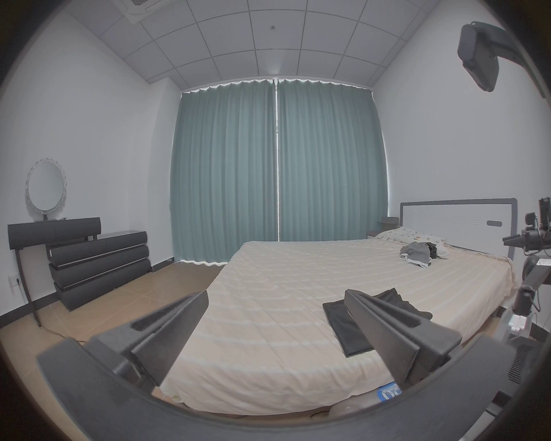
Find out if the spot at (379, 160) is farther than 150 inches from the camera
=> No
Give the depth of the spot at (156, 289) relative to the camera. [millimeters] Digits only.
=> 1154
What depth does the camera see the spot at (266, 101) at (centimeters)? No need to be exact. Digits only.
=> 186
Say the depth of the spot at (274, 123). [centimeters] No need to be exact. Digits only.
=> 189
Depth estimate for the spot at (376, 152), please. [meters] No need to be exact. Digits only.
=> 1.89
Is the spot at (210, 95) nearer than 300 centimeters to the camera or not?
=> Yes
